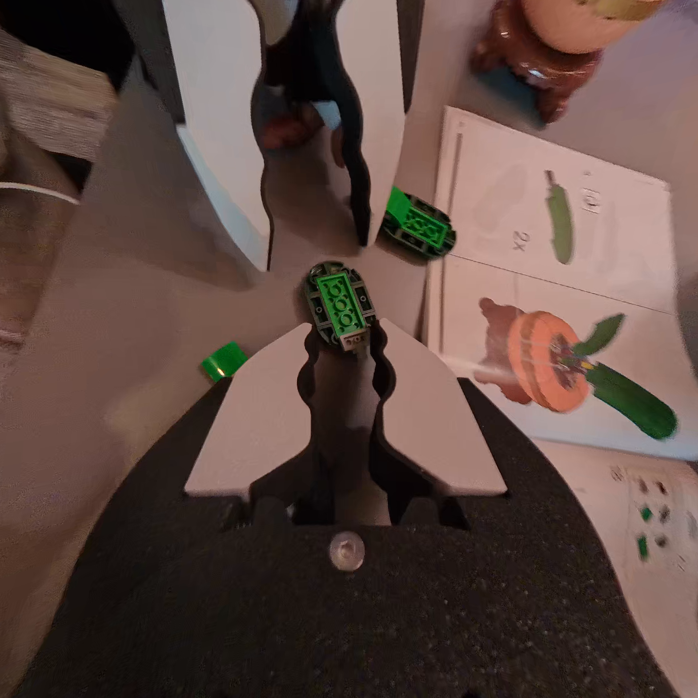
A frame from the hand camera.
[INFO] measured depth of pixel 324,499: 0.135 metres
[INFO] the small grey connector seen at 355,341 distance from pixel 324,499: 0.075 metres
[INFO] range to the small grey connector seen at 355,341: 0.143 metres
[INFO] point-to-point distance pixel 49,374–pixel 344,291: 0.131 metres
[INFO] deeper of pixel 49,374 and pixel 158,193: pixel 158,193
